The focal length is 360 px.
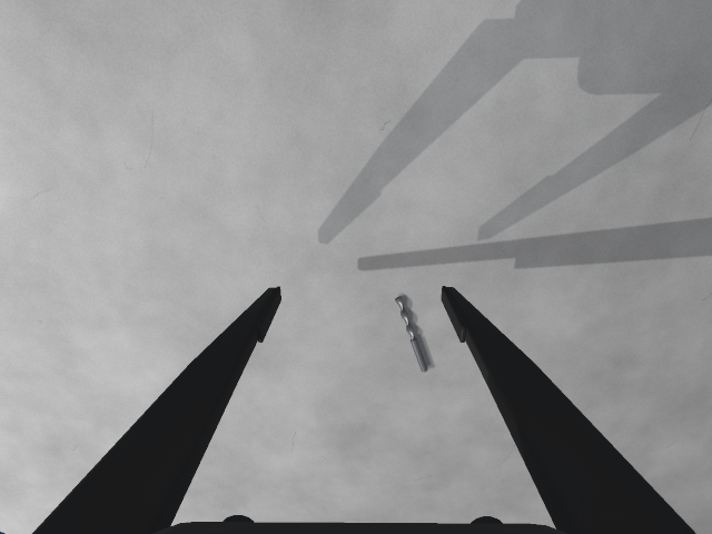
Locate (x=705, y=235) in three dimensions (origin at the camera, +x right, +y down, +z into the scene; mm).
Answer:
(183, -17, 186)

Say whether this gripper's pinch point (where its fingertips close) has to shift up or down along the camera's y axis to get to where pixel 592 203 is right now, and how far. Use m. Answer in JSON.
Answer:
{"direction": "up", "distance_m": 0.044}

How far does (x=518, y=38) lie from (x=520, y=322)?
142 millimetres

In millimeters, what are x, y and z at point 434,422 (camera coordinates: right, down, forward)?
(51, 101, 233)

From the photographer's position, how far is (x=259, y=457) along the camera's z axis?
24.4 centimetres

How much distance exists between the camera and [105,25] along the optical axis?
149 millimetres

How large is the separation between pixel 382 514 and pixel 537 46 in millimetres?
308

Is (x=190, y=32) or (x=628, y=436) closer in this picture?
(x=190, y=32)

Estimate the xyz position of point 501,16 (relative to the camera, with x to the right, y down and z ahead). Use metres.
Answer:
(0.061, -0.105, 0.149)

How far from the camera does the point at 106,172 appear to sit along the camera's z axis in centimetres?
17.2

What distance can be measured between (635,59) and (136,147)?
8.99 inches

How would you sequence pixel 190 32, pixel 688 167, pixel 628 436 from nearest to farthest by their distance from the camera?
pixel 190 32, pixel 688 167, pixel 628 436

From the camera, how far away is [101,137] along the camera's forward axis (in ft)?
0.544

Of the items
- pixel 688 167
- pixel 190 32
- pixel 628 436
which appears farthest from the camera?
pixel 628 436

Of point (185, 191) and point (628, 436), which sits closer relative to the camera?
point (185, 191)

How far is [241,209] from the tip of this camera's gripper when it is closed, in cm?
7.3

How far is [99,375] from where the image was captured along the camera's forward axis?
0.217 m

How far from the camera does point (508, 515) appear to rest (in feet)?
0.880

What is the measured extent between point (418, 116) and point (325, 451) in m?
0.215

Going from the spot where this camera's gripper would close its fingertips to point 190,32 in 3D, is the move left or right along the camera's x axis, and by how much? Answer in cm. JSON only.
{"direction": "left", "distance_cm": 7.2}

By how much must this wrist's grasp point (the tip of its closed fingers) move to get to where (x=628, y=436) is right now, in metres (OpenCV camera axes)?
(0.180, 0.102, 0.073)

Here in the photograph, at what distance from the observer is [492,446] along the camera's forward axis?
242mm

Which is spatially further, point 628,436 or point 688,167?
point 628,436

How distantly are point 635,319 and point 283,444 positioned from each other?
0.756 feet

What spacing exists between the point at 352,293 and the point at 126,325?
13.1 centimetres

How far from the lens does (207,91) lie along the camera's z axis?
0.159 meters

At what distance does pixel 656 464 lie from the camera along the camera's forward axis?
0.249 metres
